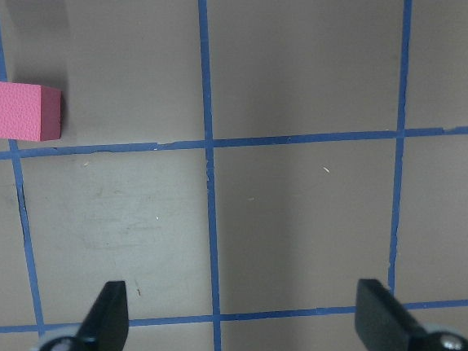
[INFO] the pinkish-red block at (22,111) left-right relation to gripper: left
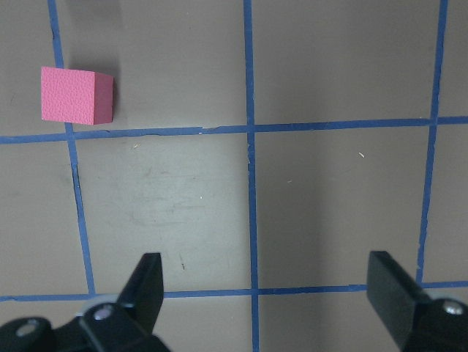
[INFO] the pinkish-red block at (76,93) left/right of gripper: left
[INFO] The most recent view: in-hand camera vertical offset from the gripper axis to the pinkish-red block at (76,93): 8.0 centimeters up
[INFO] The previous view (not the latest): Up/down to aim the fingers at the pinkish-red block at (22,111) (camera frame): up
